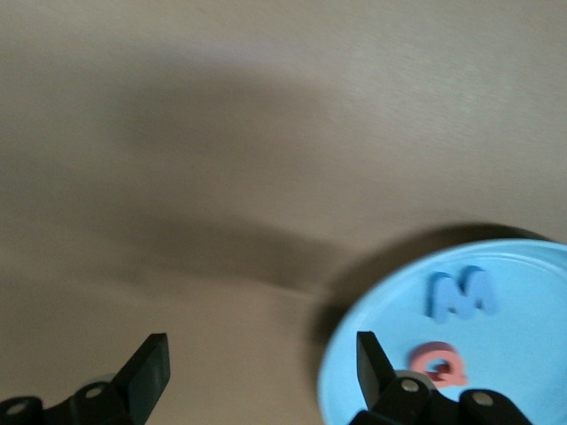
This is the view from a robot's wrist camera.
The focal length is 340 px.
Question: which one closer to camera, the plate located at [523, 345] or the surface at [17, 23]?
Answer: For the plate located at [523, 345] versus the surface at [17, 23], closer to the camera is the surface at [17, 23].

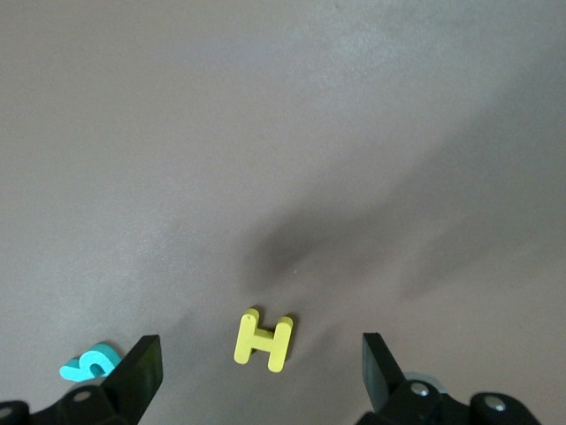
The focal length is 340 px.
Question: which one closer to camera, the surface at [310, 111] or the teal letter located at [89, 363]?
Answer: For the surface at [310, 111] versus the teal letter located at [89, 363], closer to the camera is the surface at [310, 111].

